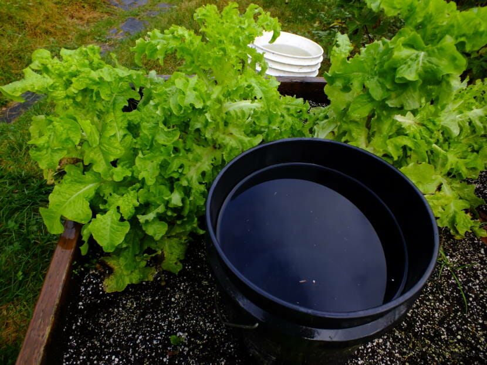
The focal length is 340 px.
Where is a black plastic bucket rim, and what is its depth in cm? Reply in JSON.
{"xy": [313, 311], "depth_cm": 44.2}
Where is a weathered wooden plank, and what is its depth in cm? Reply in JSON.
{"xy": [298, 88], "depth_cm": 115.5}
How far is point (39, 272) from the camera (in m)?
0.865
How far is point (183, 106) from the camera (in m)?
0.645
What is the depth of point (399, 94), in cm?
59.1
